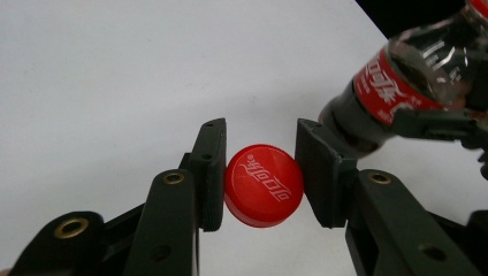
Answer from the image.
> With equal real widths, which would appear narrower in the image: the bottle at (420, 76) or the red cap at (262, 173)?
the bottle
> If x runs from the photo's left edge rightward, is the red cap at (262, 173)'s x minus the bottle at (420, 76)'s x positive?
no
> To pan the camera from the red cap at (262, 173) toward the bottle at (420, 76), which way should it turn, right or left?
right
